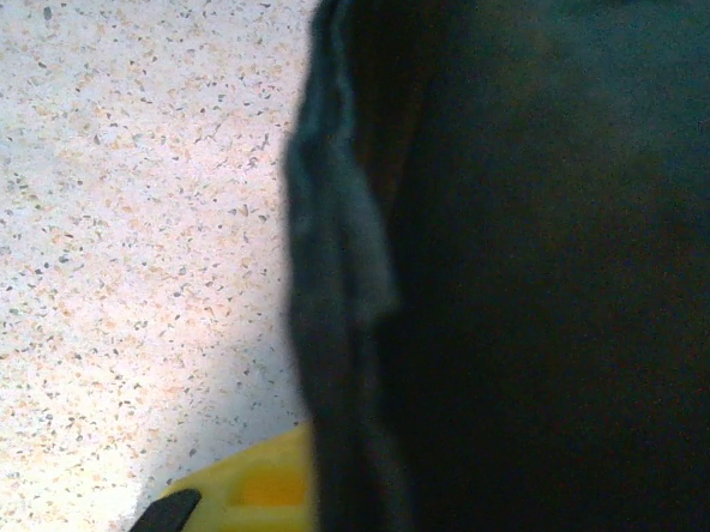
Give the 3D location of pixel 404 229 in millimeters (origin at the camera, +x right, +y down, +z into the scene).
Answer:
(23, -17, 217)

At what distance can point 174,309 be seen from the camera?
0.746 ft

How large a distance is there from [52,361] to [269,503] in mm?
193

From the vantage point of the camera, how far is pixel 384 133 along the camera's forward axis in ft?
0.743

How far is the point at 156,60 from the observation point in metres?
0.216

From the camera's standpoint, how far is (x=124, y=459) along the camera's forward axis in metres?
0.229

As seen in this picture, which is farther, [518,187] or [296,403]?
[296,403]

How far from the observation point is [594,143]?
227 mm

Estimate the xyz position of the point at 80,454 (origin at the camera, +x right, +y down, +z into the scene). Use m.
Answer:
(-0.135, 0.093, 0.225)

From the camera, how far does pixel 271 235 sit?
9.19 inches

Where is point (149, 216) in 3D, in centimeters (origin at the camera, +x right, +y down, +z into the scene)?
(-9.8, -2.4, 22.2)

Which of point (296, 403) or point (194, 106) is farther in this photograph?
point (296, 403)

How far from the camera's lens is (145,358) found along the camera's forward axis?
0.745ft

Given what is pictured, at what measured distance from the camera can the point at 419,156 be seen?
0.226 meters

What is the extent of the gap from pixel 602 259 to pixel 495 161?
0.067 metres

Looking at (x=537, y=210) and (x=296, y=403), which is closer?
(x=537, y=210)

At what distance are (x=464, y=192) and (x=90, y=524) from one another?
247 millimetres

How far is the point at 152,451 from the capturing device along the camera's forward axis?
9.12 inches

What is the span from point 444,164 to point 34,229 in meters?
0.194

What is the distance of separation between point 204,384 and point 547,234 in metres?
0.181

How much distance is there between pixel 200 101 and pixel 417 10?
11.5cm
